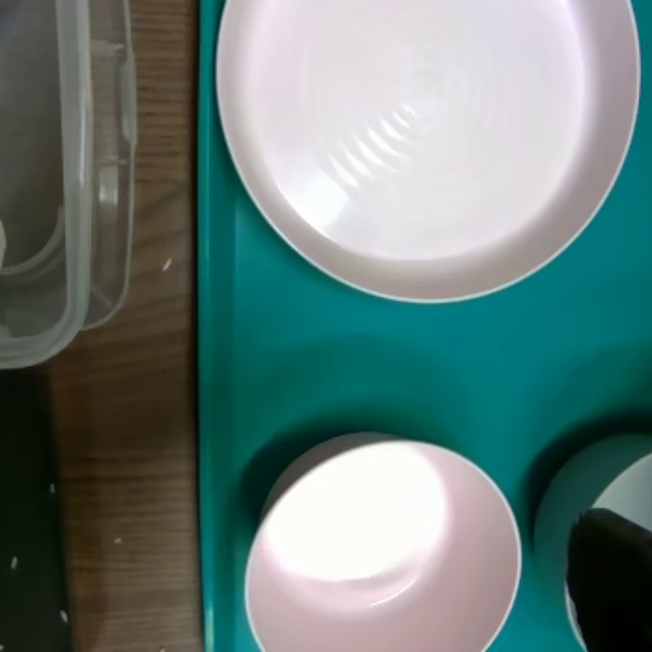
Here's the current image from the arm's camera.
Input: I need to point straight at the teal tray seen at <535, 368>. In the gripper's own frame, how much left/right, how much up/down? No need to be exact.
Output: Go 13 cm to the right and 8 cm down.
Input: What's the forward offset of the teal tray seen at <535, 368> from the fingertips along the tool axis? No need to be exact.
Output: Roughly 19 cm ahead of the tips.
